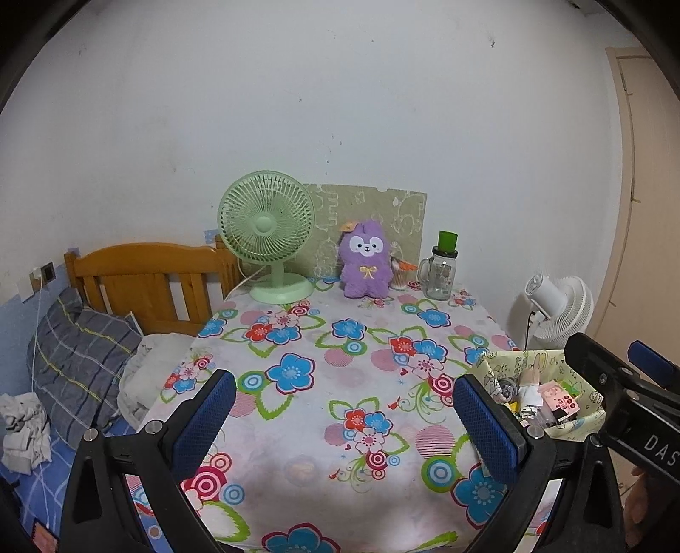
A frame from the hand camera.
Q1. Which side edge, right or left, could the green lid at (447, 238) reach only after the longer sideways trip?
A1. Left.

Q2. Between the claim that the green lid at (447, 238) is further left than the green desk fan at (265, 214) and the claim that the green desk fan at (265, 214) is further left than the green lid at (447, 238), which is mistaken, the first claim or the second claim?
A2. The first claim.

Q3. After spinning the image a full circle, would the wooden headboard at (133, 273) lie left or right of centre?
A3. Left.

